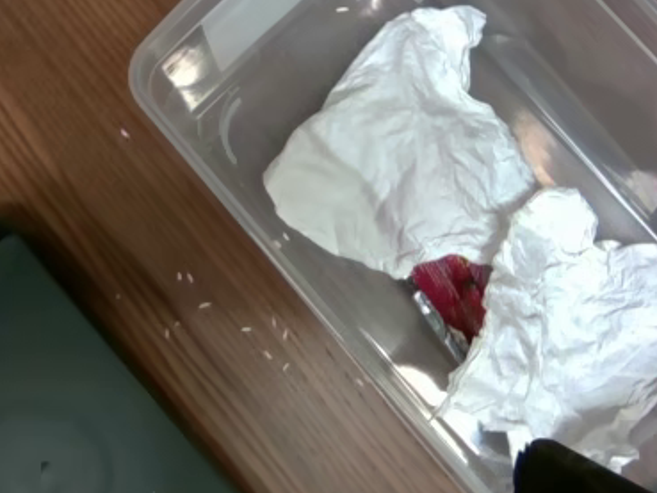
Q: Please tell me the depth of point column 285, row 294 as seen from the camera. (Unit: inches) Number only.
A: 13.6
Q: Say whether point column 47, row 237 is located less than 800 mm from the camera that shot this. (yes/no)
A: yes
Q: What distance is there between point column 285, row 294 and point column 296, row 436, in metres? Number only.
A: 0.085
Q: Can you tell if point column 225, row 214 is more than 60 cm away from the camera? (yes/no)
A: no
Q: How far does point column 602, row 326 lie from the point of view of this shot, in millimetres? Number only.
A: 346
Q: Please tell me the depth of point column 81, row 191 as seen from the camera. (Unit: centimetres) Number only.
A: 33.8
